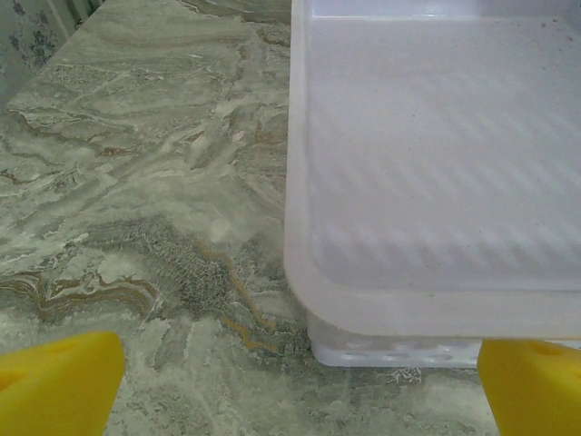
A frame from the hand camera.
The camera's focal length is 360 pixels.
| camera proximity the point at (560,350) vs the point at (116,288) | point at (560,350) |
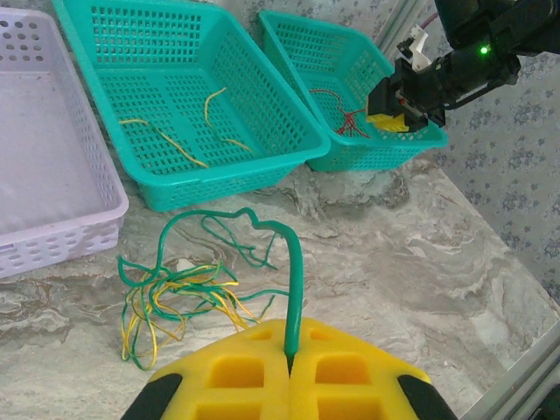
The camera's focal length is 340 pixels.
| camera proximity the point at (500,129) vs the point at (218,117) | point at (218,117) |
